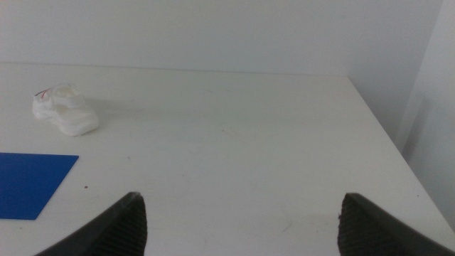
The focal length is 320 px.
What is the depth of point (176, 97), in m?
0.529
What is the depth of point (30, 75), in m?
0.576
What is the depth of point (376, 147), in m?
0.444
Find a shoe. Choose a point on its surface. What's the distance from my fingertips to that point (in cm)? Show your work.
Where the fingertips would meet: pixel (245, 213), depth ≈ 11.9 cm
Shoe: pixel (65, 113), depth ≈ 43.8 cm
Ahead = object depth - fingertip depth = 43.8 - 11.9 = 31.9 cm
Right of the fingertips ≈ -22.6 cm
Down from the fingertips ≈ -5.0 cm
Straight-line distance = √(ahead² + right² + down²) = √(31.9² + (-22.6)² + (-5.0)²) = 39.4 cm
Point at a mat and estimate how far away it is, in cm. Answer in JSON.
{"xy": [32, 185], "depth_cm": 34.3}
